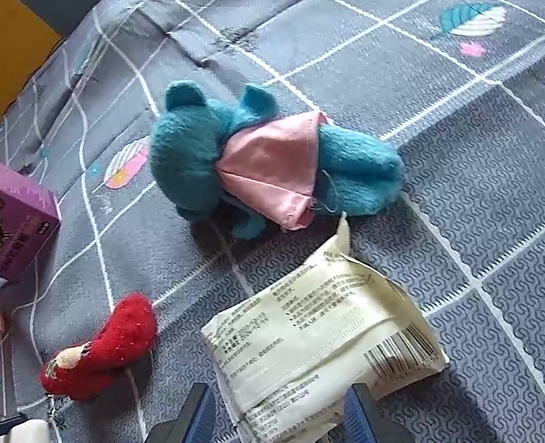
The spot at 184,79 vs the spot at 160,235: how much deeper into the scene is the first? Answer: 8.5 centimetres
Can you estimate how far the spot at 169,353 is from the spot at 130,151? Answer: 21.0 centimetres
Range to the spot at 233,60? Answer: 31.5 centimetres
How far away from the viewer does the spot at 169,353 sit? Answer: 20.6 centimetres
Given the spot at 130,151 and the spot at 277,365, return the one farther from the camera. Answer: the spot at 130,151
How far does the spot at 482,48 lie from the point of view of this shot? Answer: 21.0 centimetres
